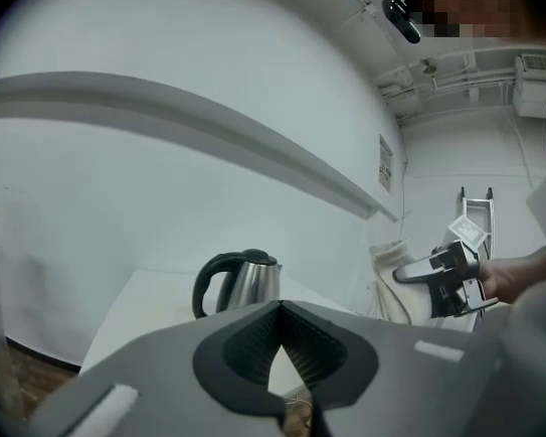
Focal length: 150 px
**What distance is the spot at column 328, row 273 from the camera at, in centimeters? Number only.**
112

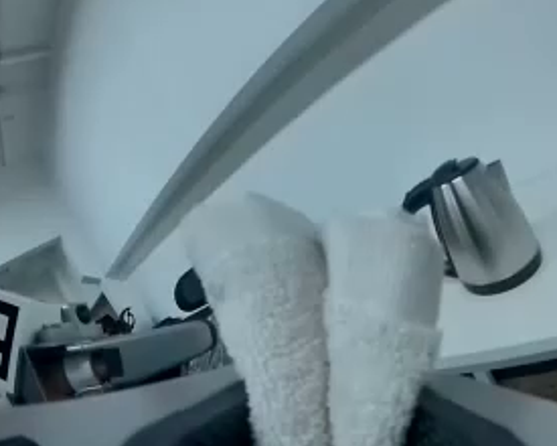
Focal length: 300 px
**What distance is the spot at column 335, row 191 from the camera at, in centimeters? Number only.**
110

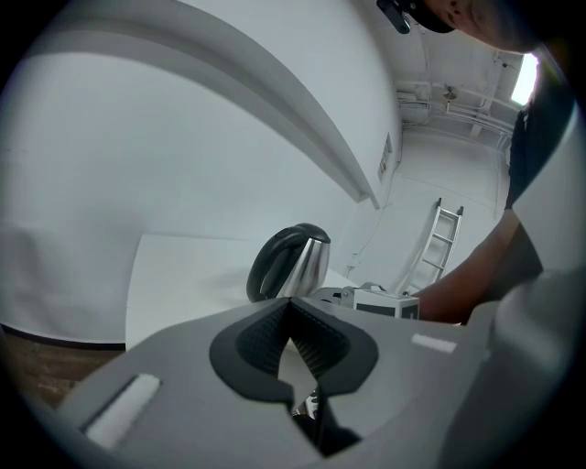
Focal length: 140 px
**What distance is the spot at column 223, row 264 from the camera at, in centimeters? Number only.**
42

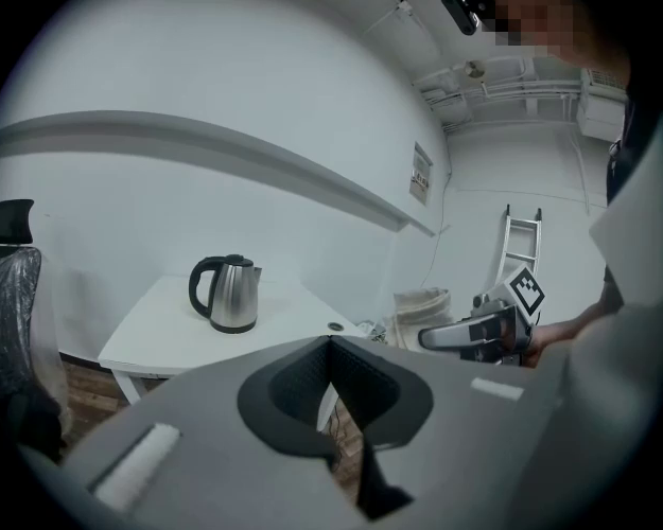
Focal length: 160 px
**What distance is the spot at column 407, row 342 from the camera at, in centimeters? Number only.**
17

